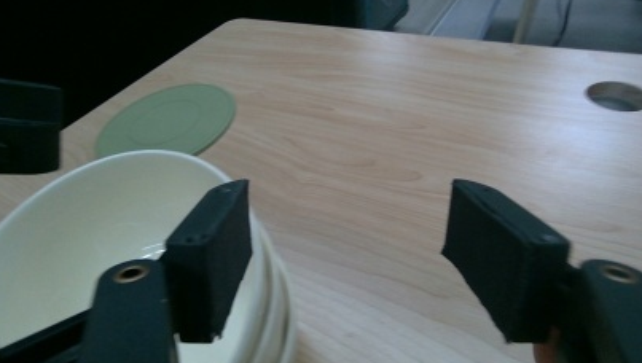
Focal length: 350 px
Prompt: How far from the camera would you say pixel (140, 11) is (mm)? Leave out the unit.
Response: 888

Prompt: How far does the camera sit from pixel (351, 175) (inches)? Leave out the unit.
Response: 11.7

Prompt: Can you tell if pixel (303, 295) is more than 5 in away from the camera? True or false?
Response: True

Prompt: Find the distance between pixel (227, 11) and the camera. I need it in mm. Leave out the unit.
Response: 1122

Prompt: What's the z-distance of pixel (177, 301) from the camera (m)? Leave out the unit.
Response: 0.071

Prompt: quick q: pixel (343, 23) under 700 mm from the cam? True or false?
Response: False

